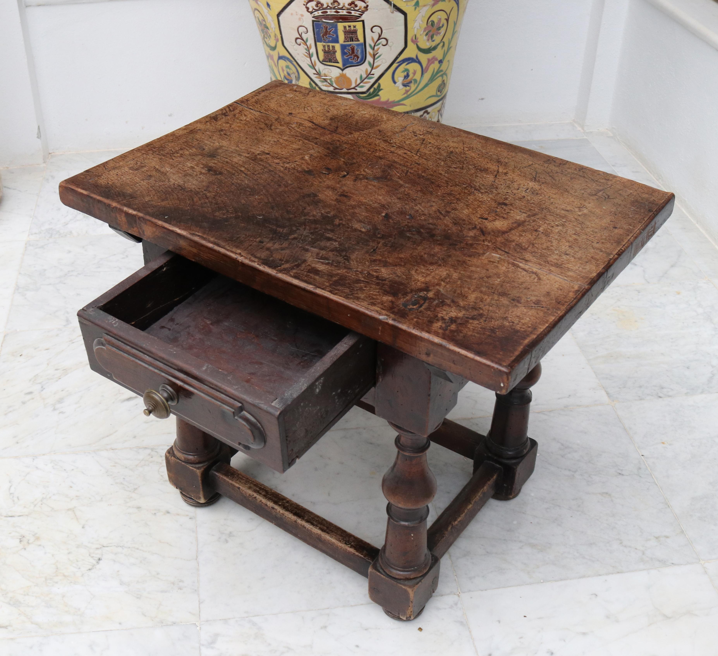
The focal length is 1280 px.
Estimate the true distance between the square leg block at (x=403, y=591) and the open drawer at (x=228, y=358).
0.46 m.
For this image, is pixel (x=440, y=283) less than 3 m away from the camera?
Yes.
How long would a straight line from pixel (x=651, y=445) to pixel (x=440, y=283) be?
0.82 m.
So how far away from us is the open drawer at (x=228, y=358) in this picture?
1.82 m.
